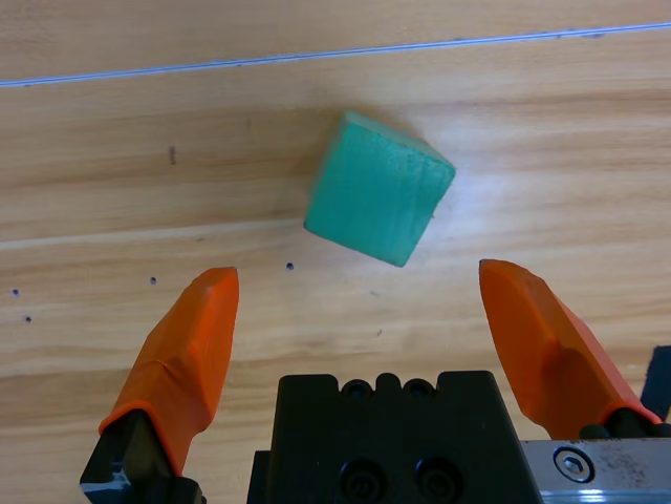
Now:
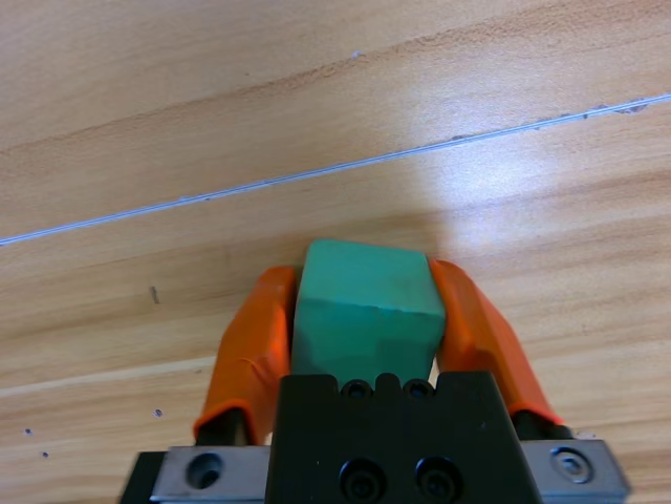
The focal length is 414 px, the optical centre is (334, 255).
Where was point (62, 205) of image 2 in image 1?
[101, 52]
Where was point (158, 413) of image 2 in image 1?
[153, 281]
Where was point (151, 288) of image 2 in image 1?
[170, 148]
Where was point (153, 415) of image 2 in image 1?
[147, 283]
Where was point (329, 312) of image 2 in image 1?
[348, 147]
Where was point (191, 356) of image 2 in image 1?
[195, 223]
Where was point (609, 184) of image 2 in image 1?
[571, 99]
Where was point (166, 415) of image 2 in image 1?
[159, 284]
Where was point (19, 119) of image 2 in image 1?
out of view
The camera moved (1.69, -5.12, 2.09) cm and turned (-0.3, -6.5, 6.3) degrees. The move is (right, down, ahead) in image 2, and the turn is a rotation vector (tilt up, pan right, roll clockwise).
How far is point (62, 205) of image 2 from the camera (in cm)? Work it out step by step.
In image 1: (101, 52)
Lens distortion: small
With the camera's turn undone = (101, 52) rotated by (0.3, 6.5, -6.3) degrees = (140, 84)
Parallax in y = 84 − 205 = -121 px
Pixels from centre = 84 − 255 = -171 px
Depth = (focal length × move down − pixels from centre × move ahead) ÷ parallax = (414 × (-5.12) − (-171) × 2.09) ÷ (-121) = (-2119.68 − (-357.39)) ÷ (-121) = -1762.29 ÷ (-121) = 14.6 cm
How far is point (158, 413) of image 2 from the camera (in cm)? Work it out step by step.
In image 1: (153, 281)
Lens distortion: small
With the camera's turn undone = (153, 281) rotated by (0.3, 6.5, -6.3) degrees = (210, 294)
Parallax in y = 294 − 413 = -119 px
Pixels from centre = 294 − 255 = 39 px
Depth = (focal length × move down − pixels from centre × move ahead) ÷ parallax = (414 × (-5.12) − 39 × 2.09) ÷ (-119) = (-2119.68 − 81.51) ÷ (-119) = -2201.19 ÷ (-119) = 18.5 cm
